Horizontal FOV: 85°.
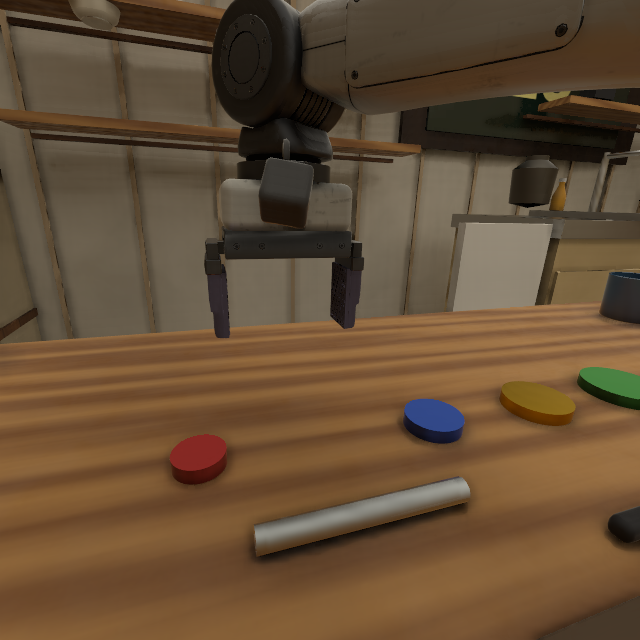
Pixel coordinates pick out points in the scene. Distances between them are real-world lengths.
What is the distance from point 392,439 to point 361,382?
0.331 ft

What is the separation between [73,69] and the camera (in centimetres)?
153.6

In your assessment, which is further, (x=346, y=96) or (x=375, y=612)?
(x=346, y=96)

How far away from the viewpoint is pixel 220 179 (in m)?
1.841

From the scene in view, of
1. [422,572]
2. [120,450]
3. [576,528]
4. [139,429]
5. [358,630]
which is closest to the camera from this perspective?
[358,630]

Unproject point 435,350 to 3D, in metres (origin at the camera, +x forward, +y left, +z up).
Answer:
(0.486, -0.161, -0.043)

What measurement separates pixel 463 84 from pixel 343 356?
1.089ft

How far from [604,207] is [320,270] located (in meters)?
2.312

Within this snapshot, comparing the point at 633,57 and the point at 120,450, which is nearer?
the point at 633,57

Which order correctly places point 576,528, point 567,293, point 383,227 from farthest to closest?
point 383,227, point 567,293, point 576,528

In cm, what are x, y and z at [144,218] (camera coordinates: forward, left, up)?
(179.3, 90.3, 52.2)

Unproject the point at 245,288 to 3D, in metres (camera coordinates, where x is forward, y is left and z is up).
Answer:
(2.058, 0.440, 0.186)

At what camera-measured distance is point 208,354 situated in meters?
0.453

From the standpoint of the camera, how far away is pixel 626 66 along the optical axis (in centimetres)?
13.9

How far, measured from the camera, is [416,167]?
213.7 centimetres

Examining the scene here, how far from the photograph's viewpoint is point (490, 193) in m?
2.346

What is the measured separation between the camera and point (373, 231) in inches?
85.99

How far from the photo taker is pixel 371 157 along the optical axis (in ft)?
6.265

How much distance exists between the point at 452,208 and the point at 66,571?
249.6 cm

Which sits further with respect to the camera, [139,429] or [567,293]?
[567,293]

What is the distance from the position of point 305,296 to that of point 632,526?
2.016 meters

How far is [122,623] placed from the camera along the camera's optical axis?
0.536 ft

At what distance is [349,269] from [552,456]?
22.4 centimetres
